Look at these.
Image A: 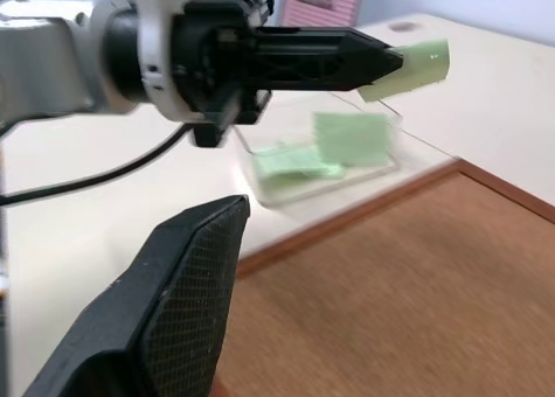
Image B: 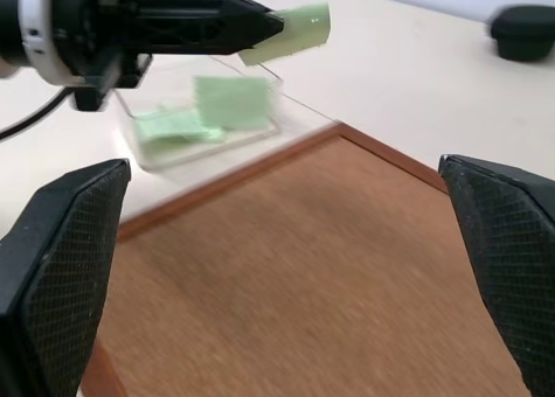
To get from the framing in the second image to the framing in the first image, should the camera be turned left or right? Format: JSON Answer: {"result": "left"}
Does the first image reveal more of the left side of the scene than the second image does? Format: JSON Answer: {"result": "yes"}
